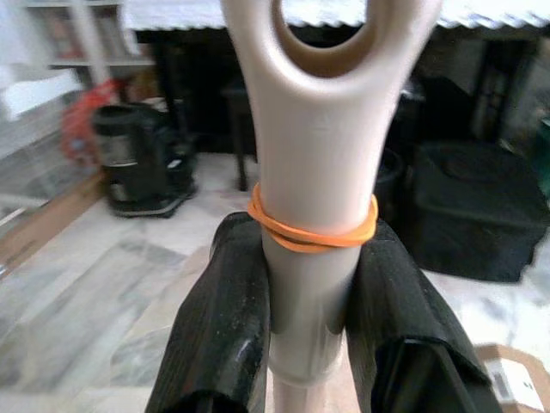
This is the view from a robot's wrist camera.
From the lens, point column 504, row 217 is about 92 centimeters away.
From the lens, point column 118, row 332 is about 97 centimeters away.
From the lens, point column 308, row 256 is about 7 centimeters away.
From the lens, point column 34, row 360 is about 92 centimeters away.
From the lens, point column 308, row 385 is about 10 centimeters away.
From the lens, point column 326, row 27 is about 113 centimeters away.
